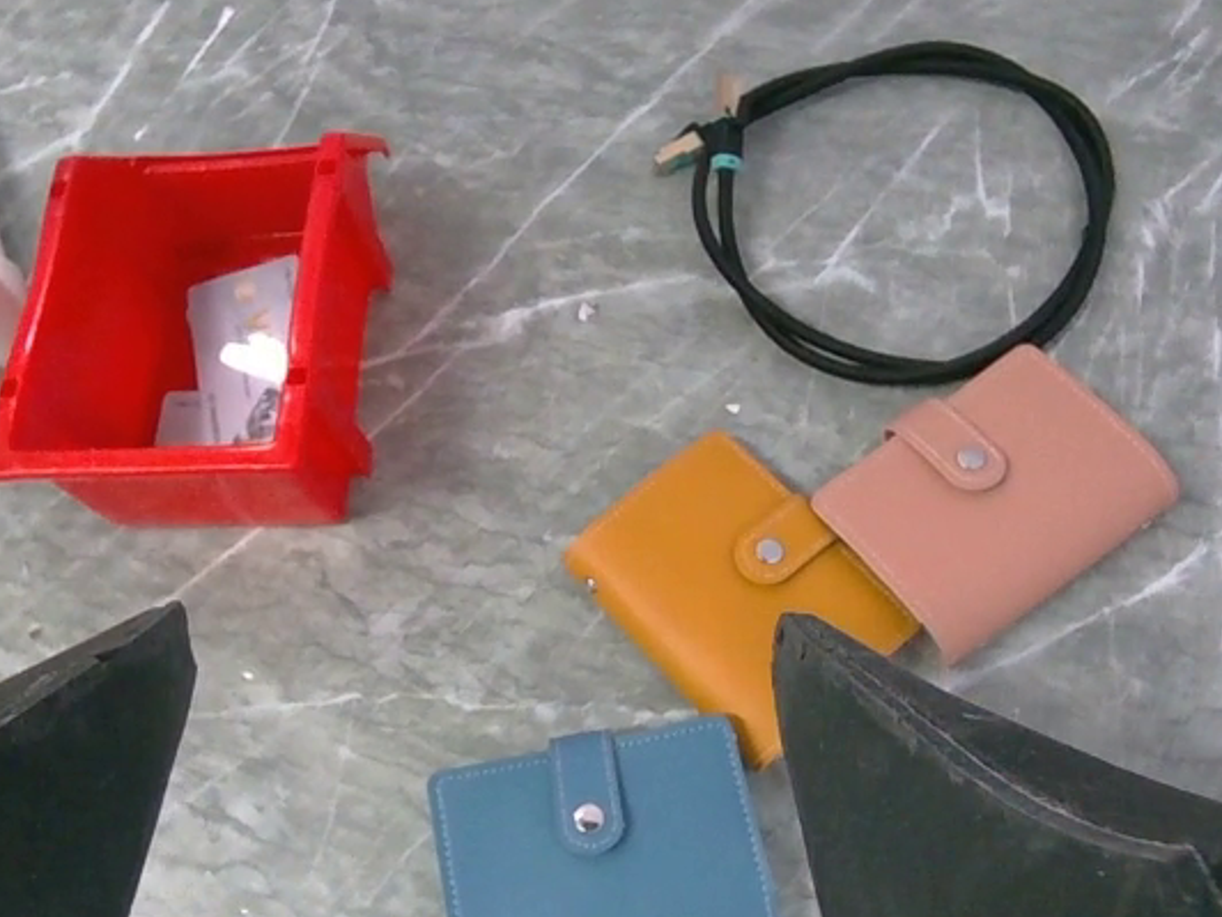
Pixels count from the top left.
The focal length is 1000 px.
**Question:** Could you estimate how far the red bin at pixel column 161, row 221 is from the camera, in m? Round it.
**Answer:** 0.46 m.

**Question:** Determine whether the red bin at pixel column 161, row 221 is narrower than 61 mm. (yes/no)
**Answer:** No.

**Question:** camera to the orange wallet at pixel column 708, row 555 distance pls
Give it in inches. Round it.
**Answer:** 14 in.

